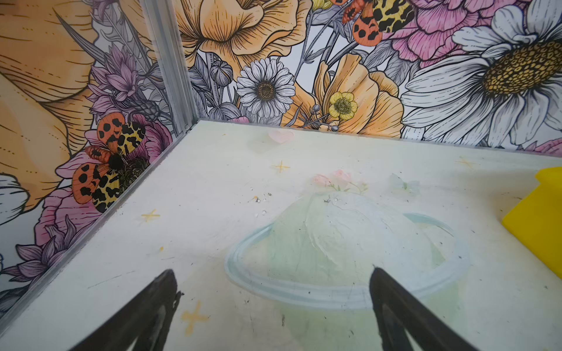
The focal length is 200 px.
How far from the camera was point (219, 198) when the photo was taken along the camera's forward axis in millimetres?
277

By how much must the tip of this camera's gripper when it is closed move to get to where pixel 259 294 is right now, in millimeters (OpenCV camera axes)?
(-13, 61, 95)

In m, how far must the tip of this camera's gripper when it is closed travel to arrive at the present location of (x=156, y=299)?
0.049

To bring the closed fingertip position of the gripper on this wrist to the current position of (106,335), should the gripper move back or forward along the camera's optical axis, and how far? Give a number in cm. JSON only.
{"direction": "back", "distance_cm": 3.4}

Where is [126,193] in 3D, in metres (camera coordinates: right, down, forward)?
(-0.258, 0.039, 0.344)

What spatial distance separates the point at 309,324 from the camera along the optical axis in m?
0.172

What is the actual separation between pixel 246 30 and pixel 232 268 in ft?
1.244

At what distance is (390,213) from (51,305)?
1.216 ft

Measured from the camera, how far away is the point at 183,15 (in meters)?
0.374

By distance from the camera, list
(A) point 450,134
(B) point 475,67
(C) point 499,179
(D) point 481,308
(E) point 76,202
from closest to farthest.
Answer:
1. (D) point 481,308
2. (E) point 76,202
3. (C) point 499,179
4. (B) point 475,67
5. (A) point 450,134

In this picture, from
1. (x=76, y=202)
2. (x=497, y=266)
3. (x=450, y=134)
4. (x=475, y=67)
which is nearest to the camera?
(x=497, y=266)

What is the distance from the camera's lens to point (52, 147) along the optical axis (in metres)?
0.236

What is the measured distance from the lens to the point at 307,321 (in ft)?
0.570

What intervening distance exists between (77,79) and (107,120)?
60mm

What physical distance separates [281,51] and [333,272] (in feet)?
1.192

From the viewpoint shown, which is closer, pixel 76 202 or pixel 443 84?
pixel 76 202

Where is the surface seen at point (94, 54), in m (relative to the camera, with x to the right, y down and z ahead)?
(-0.247, -0.148, 0.271)

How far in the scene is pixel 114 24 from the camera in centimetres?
29.5

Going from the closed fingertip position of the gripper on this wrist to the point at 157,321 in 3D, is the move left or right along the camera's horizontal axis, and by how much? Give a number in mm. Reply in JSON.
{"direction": "left", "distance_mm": 47}

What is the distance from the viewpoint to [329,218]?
25.6cm

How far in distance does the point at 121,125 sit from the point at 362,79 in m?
0.440

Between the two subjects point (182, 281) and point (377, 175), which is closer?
point (182, 281)

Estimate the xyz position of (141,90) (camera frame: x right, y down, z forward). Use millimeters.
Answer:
(-240, -132, 356)

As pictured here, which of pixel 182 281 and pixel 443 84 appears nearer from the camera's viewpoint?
pixel 182 281

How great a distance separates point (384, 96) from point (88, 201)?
53.4 cm

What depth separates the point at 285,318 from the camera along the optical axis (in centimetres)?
17.5

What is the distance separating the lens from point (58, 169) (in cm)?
24.5
